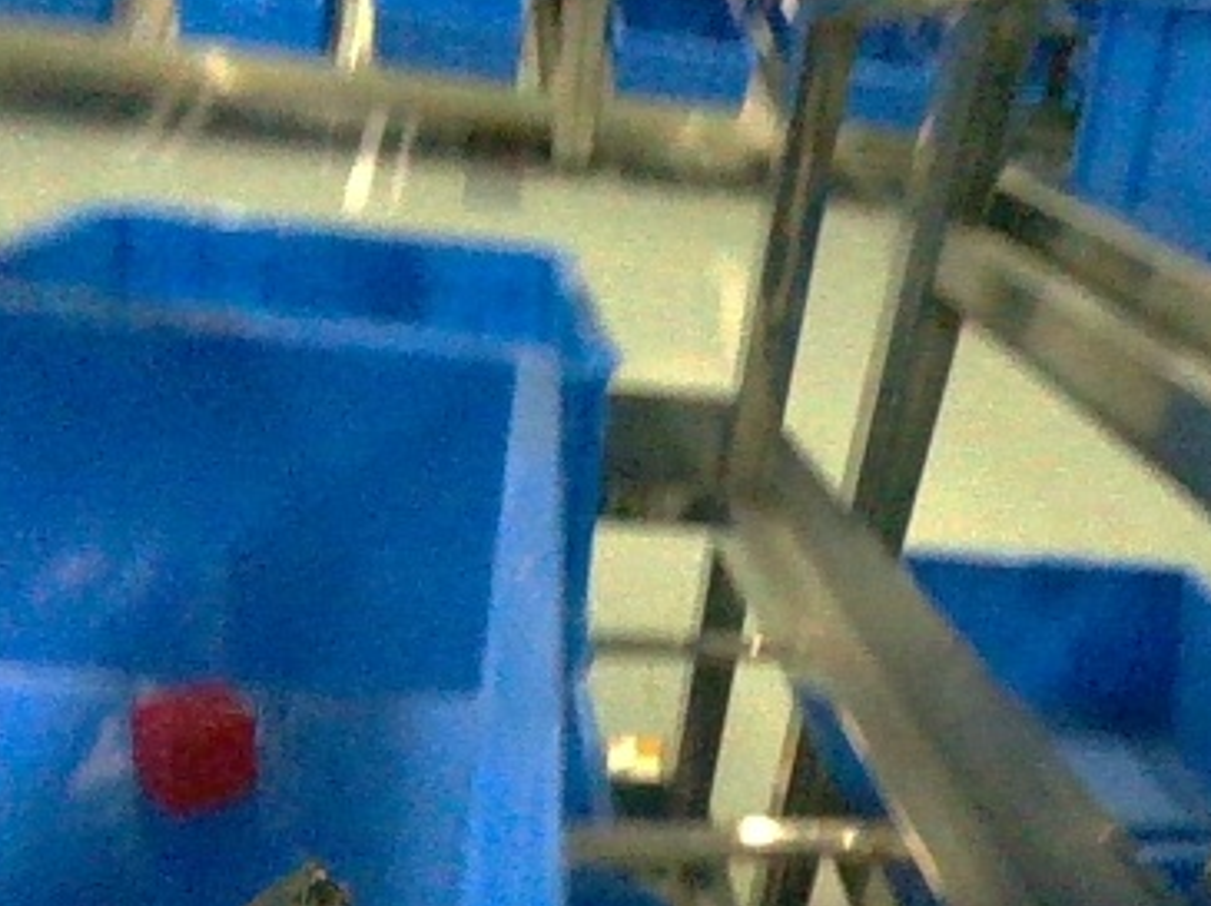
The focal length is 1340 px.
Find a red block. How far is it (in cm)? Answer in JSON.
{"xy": [194, 731], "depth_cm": 51.9}
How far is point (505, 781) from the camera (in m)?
0.26
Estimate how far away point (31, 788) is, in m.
0.52
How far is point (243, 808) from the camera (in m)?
0.53
